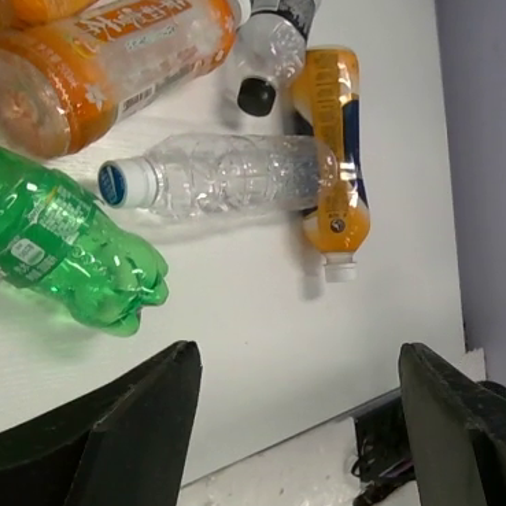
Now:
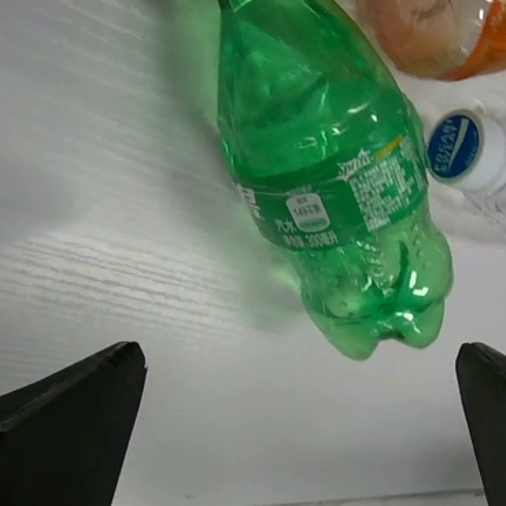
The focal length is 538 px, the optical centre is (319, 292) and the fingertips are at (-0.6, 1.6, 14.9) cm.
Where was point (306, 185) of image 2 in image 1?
[15, 236]
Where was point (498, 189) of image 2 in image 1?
[155, 195]
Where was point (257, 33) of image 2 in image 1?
out of view
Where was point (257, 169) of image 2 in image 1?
out of view
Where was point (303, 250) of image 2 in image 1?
[43, 277]
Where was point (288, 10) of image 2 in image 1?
out of view
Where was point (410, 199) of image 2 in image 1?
[85, 216]
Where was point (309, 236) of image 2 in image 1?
[39, 266]
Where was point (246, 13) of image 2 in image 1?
out of view
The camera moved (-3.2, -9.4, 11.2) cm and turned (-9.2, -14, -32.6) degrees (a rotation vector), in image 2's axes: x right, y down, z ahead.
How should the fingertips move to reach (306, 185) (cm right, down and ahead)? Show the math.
Match in image 1: (15, 236)
Lens distortion: small
With the camera's turn undone = (15, 236) rotated by (9.2, 14, 32.6) degrees = (249, 44)
Parallax in y = 44 − 185 = -141 px
Pixels from centre = 44 − 292 = -248 px
Depth = (focal length × move down − pixels from centre × move ahead) / parallax = (538 × (-9.4) − (-248) × 11.2) / (-141) = (-5057.2 − (-2777.6)) / (-141) = -2279.6 / (-141) = 16.2 cm
Right of the camera = (x − centre x) × depth / focal length = (306 − 319) × 16.2 / 538 = -0.4 cm
Down from the camera = (y − centre y) × depth / focal length = (185 − 292) × 16.2 / 538 = -3.2 cm
Offset = (right, down, depth) − fingertips = (-0.4, -3.2, 16.2) − (-0.6, 1.6, 14.9) = (0.2, -4.8, 1.3) cm
Would closing now pinch that exact spot? no
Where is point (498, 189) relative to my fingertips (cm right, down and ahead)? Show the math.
Match in image 1: (155, 195)
Lens distortion: small
With the camera's turn undone = (155, 195) rotated by (9.2, 14, 32.6) degrees = (383, 71)
Parallax in y = 71 − 189 = -118 px
Pixels from centre = 71 − 292 = -221 px
Depth = (focal length × move down − pixels from centre × move ahead) / parallax = (538 × (-9.4) − (-221) × 11.2) / (-118) = (-5057.2 − (-2475.2)) / (-118) = -2582 / (-118) = 21.9 cm
Right of the camera = (x − centre x) × depth / focal length = (498 − 319) × 21.9 / 538 = 7.3 cm
Down from the camera = (y − centre y) × depth / focal length = (189 − 292) × 21.9 / 538 = -4.2 cm
Offset = (right, down, depth) − fingertips = (7.3, -4.2, 21.9) − (-0.6, 1.6, 14.9) = (7.9, -5.8, 7.0) cm
Would closing now pinch that exact spot? no
